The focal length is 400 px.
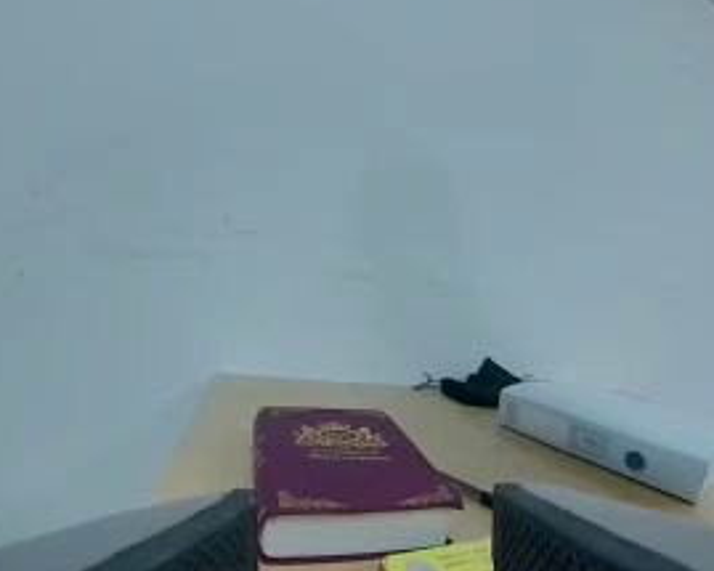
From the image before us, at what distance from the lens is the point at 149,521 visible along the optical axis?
0.221 ft

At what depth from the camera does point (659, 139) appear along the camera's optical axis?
91.9 cm

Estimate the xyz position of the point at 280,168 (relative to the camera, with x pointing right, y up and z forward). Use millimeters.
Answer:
(-144, 219, 732)

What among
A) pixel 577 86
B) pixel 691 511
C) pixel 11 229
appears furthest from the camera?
pixel 577 86

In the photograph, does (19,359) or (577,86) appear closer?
(19,359)

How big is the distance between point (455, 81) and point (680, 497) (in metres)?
0.830

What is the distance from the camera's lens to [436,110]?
2.578 feet

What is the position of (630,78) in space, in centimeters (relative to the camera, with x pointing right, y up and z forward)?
(73.4, 56.7, 88.9)

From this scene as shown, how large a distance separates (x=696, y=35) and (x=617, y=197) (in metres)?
0.759

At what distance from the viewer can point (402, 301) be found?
2.604ft

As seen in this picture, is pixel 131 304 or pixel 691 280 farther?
pixel 691 280

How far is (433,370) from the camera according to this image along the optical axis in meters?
0.816

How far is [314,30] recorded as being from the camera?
72.6 centimetres

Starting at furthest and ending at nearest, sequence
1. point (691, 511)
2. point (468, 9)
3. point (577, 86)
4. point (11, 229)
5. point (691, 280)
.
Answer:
point (691, 280) > point (577, 86) > point (468, 9) > point (11, 229) > point (691, 511)

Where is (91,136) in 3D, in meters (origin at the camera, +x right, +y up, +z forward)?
(-0.498, 0.280, 0.657)

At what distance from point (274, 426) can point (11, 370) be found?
2.103 feet

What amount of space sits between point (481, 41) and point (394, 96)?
265 millimetres

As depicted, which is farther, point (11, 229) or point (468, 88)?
point (468, 88)

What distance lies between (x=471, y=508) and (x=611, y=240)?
0.824 m

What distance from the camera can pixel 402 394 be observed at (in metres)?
0.744

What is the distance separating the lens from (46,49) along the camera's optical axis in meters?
0.622

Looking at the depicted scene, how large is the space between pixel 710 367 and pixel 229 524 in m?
1.511

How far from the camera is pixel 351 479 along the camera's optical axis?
0.308m
